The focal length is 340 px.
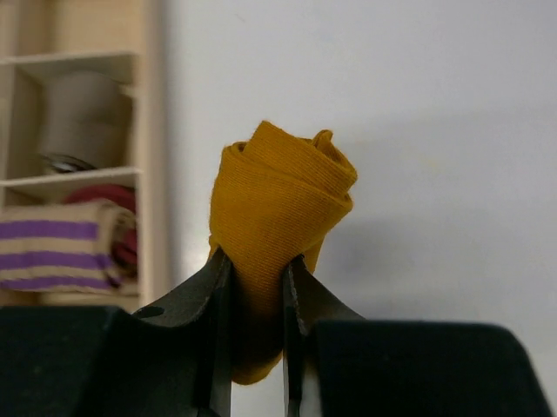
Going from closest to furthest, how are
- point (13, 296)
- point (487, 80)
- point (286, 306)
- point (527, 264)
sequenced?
point (286, 306) → point (13, 296) → point (527, 264) → point (487, 80)

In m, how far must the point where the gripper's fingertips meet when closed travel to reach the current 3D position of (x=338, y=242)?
0.161

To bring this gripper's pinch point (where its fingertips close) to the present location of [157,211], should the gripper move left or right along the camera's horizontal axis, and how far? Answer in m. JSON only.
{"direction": "left", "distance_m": 0.096}

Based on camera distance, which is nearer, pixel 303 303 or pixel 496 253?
pixel 303 303

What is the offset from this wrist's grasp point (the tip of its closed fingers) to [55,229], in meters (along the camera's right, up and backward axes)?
(-0.145, 0.005, -0.080)

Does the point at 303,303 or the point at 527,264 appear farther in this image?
the point at 527,264

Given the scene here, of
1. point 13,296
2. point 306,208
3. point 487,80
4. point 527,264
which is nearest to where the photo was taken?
point 306,208

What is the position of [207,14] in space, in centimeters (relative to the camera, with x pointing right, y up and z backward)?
(-7.2, 20.3, -34.9)

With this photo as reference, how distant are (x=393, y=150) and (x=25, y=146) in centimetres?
32.4

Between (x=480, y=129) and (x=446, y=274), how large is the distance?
5.70 inches

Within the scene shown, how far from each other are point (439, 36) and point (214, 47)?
23.1 centimetres

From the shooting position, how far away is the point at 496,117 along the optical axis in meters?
0.327

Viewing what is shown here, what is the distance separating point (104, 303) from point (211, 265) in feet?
0.680

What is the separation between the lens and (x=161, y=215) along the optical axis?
298 mm

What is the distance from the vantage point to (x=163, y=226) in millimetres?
297

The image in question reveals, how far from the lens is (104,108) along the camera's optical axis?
11.17 inches

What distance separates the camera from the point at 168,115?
1.056 feet

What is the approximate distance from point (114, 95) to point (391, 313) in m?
0.303

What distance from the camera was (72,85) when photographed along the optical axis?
0.897 ft

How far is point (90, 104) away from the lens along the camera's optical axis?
0.901ft

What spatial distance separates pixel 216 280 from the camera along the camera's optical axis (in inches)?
3.95

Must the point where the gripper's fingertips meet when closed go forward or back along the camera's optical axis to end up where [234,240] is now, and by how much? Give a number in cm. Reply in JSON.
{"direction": "back", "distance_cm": 3.0}

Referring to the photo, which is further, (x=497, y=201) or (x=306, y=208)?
(x=497, y=201)

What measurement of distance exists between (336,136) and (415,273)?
0.142 metres

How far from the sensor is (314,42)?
34.3 cm

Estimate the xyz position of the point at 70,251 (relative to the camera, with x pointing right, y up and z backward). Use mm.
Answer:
(-140, -28, -228)

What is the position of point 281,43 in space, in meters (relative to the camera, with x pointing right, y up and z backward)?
(0.004, 0.169, -0.342)
